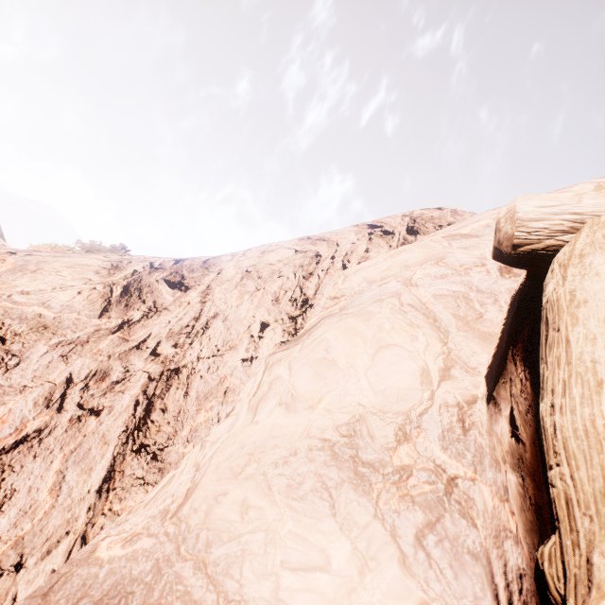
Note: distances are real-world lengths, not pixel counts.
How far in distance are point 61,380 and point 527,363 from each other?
2683 millimetres

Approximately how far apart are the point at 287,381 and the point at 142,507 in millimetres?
591

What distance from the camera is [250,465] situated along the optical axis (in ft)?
2.69

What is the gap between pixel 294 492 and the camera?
74 cm

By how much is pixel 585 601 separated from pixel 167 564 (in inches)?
32.0

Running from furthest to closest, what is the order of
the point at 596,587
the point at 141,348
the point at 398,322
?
the point at 141,348 > the point at 398,322 > the point at 596,587

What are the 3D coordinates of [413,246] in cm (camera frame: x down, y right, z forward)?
(-34, 66, 180)

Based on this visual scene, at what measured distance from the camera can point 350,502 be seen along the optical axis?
0.71m

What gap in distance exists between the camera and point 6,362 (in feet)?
5.46

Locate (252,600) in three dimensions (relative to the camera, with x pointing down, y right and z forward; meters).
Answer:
(0.57, -0.09, 0.58)

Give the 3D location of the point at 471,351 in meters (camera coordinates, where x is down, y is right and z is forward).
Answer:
(0.18, 0.61, 1.09)

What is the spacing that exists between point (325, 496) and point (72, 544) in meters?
1.31

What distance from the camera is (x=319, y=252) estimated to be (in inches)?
136

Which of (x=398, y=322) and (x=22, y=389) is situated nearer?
(x=398, y=322)

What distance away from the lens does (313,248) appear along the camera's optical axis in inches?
144

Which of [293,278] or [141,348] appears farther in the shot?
[293,278]

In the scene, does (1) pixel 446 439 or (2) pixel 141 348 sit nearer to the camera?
(1) pixel 446 439

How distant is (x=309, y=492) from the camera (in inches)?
29.1

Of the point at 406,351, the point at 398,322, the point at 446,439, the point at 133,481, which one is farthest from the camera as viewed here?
the point at 133,481

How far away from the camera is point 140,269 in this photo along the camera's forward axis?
9.77ft

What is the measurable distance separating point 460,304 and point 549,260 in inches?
22.0

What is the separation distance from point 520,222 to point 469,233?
1.71 ft

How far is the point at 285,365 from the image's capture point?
1231 mm
